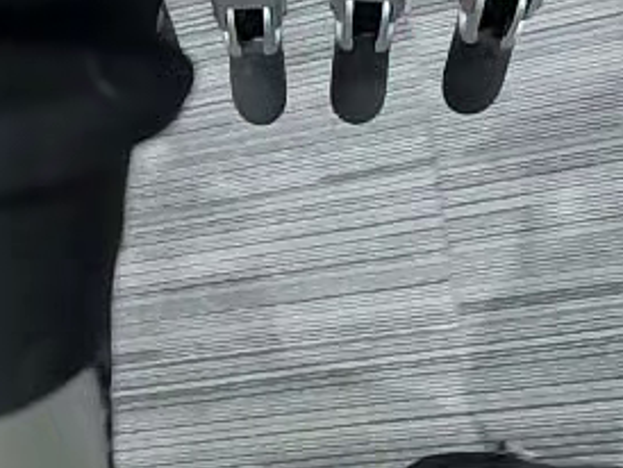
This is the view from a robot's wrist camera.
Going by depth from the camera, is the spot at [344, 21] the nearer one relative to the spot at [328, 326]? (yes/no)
Yes
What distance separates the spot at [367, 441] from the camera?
It's about 598 mm away.
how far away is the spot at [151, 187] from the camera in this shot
About 699 mm from the camera.
